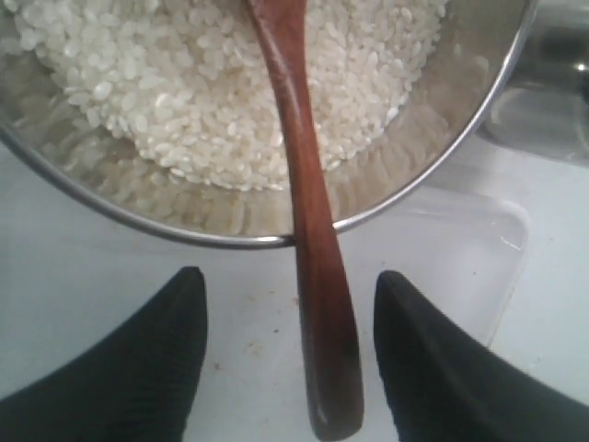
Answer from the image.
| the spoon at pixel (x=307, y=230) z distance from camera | 10.4 centimetres. |
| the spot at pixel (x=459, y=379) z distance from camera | 7.2 centimetres. |
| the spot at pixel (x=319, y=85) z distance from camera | 13.4 centimetres. |
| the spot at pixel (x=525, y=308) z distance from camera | 29.7 centimetres. |
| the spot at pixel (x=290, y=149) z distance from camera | 10.9 centimetres. |
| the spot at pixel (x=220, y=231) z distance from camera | 11.2 centimetres. |
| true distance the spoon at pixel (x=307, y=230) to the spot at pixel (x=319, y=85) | 5.0 centimetres. |
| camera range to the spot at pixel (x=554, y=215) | 28.0 centimetres. |
